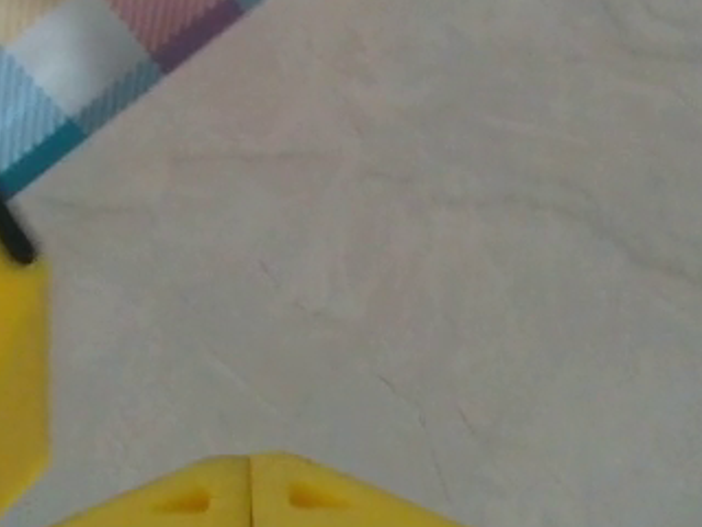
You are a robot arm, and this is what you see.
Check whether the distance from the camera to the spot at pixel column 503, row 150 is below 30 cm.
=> No
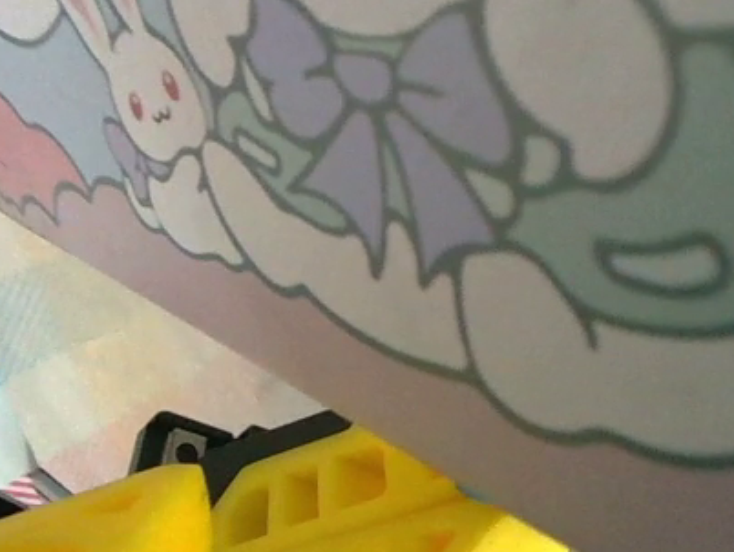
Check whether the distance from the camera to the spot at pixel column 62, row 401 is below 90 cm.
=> Yes
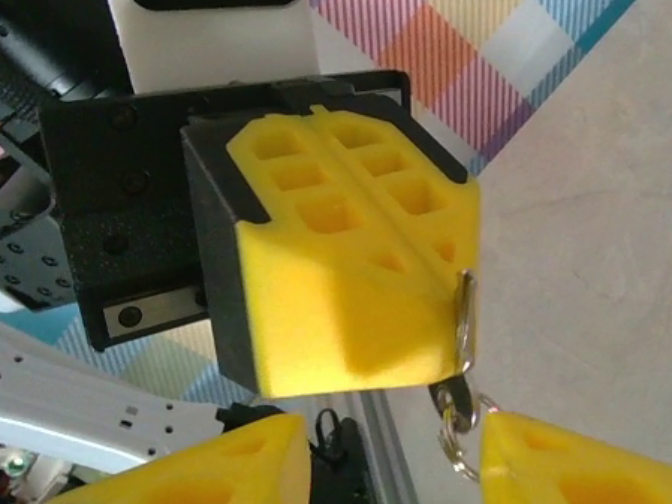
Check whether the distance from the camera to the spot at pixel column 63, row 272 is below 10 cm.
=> No
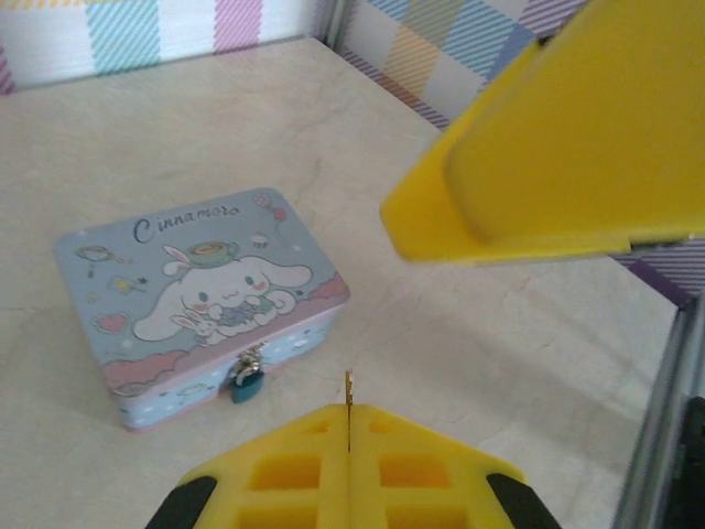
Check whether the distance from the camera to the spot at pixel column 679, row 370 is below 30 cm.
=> No
